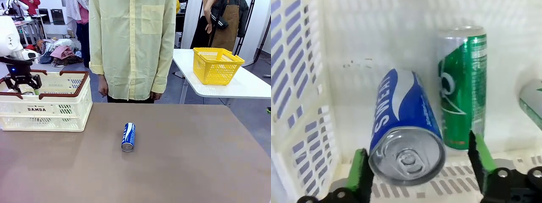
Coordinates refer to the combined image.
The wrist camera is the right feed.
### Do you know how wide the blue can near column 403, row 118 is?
roughly 4.7 cm

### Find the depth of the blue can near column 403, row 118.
roughly 14.8 cm

